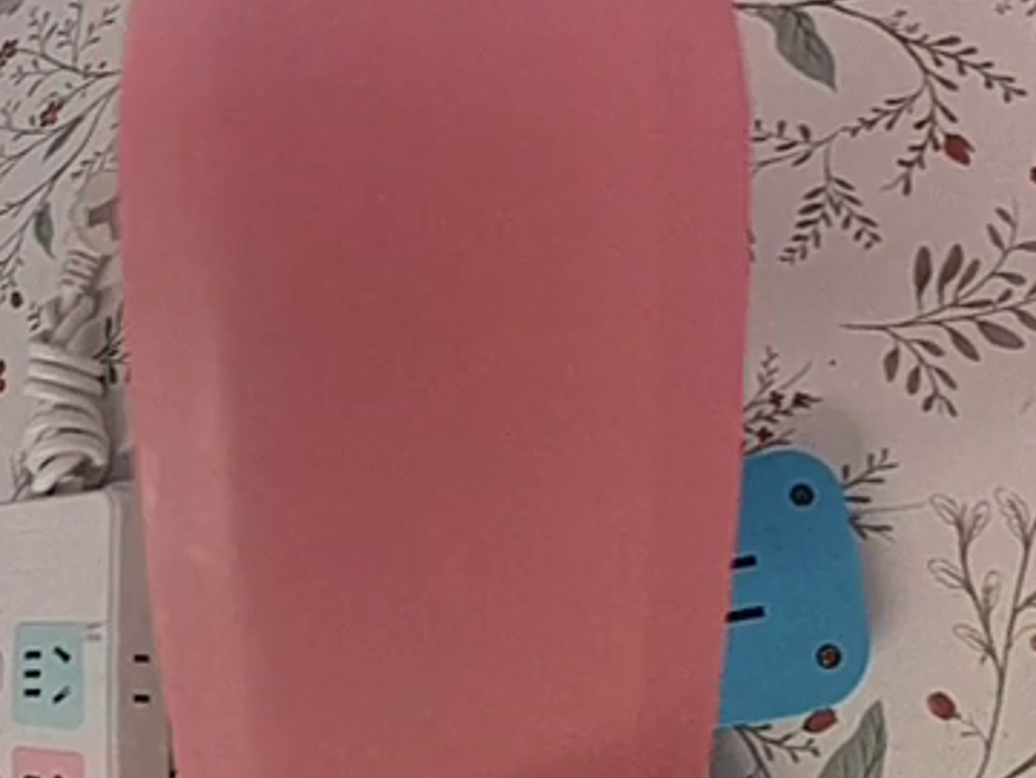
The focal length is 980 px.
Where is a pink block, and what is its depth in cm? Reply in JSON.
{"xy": [437, 136], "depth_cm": 4.4}
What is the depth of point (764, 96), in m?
0.285
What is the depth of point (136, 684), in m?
0.272
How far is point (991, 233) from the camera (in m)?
0.238
